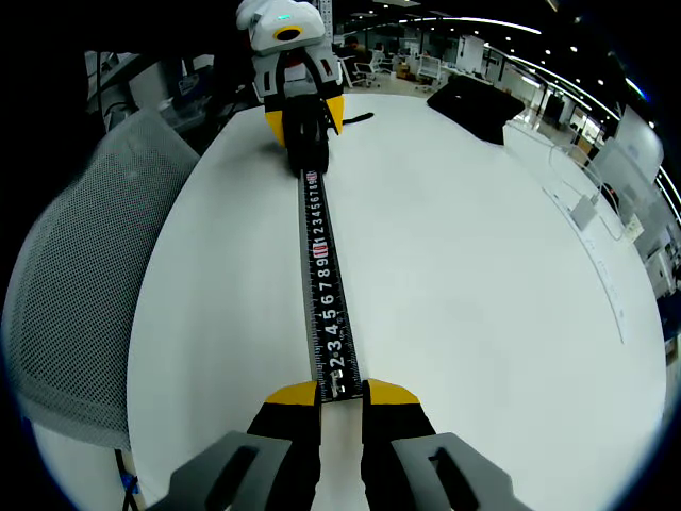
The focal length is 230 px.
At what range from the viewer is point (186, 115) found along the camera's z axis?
0.845 m

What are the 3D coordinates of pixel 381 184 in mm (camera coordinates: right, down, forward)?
(39, -88, 221)

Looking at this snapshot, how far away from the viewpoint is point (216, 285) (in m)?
0.165

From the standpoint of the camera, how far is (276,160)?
0.844ft

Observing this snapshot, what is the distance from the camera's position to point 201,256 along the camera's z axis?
0.181 m

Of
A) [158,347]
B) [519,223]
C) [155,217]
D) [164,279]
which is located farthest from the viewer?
[155,217]

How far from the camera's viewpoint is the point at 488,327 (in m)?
0.140

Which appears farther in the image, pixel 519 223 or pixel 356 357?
pixel 519 223

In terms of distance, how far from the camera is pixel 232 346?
139 millimetres

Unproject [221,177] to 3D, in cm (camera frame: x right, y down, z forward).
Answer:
(-16.2, -12.2, 24.9)

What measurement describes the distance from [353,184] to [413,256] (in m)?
0.102

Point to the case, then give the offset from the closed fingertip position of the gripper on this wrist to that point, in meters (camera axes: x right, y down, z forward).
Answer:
(304, 137), offset (-0.045, -0.199, 0.080)

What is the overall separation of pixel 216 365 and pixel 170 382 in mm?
51

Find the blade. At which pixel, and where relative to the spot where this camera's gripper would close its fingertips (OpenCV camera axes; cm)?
[322,278], offset (-1.9, -5.5, 3.0)

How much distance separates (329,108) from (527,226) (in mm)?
263

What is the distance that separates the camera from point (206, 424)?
4.22 inches

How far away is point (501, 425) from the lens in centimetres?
10.0

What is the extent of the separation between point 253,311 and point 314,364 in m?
0.059

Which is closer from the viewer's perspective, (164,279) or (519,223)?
(164,279)
